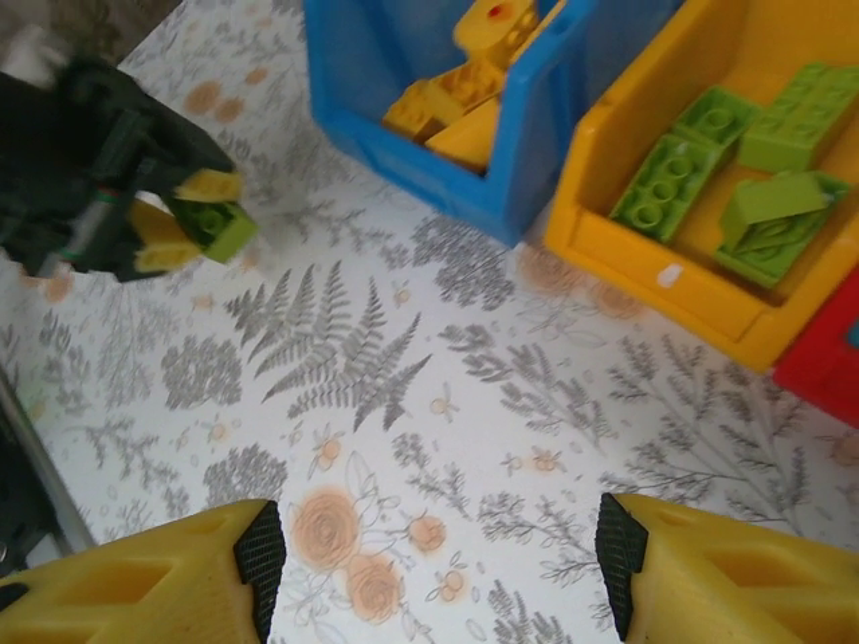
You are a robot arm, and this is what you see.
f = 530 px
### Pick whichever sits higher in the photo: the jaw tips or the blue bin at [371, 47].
The blue bin at [371, 47]

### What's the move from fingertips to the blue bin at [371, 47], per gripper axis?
37 millimetres to the left, then 89 millimetres up, then 288 millimetres forward

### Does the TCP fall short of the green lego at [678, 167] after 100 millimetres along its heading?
Yes

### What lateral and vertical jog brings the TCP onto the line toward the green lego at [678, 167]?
131 millimetres to the right, then 29 millimetres up

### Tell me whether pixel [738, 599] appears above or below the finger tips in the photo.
Below

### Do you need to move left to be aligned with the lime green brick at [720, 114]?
No

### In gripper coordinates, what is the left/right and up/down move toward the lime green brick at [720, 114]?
154 millimetres to the right, then 55 millimetres up

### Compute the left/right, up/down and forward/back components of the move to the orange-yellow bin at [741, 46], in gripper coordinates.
176 millimetres to the right, then 89 millimetres up, then 262 millimetres forward

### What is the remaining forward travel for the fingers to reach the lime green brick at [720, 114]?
~227 millimetres

